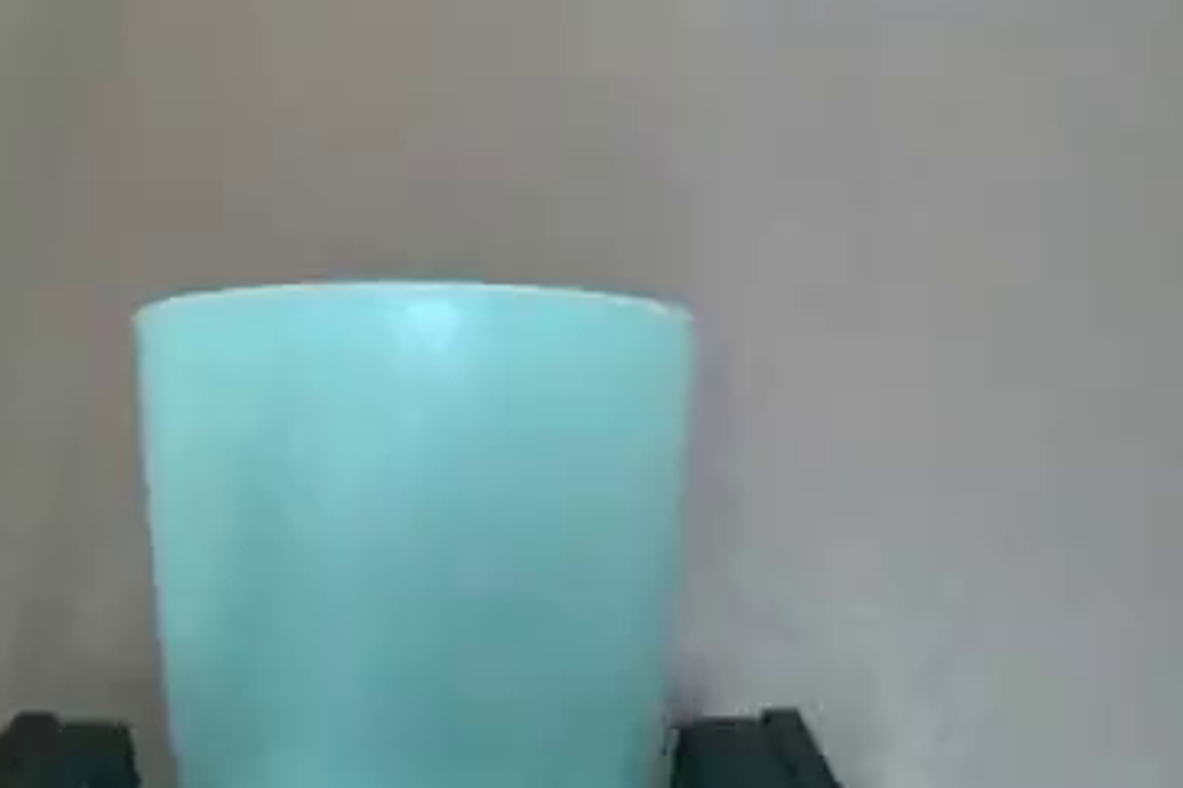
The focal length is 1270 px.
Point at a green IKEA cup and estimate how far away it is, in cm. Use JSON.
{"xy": [413, 482], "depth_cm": 13.7}
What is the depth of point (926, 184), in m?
0.21
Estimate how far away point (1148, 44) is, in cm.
21.1
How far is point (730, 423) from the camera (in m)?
0.20
